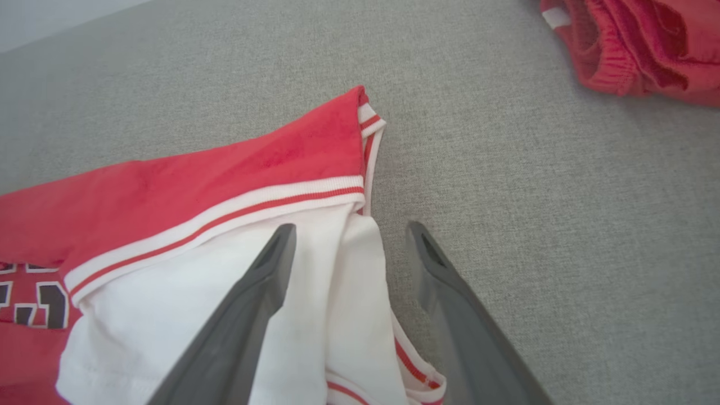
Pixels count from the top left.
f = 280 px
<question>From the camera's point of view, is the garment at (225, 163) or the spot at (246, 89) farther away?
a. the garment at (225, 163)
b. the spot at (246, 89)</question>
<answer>b</answer>
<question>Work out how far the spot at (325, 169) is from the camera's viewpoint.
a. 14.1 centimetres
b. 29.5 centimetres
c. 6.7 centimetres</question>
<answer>a</answer>
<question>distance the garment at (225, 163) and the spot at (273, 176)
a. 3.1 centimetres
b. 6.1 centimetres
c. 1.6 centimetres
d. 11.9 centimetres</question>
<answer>a</answer>
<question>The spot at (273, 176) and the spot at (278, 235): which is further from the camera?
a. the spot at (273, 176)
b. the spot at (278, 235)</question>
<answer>a</answer>
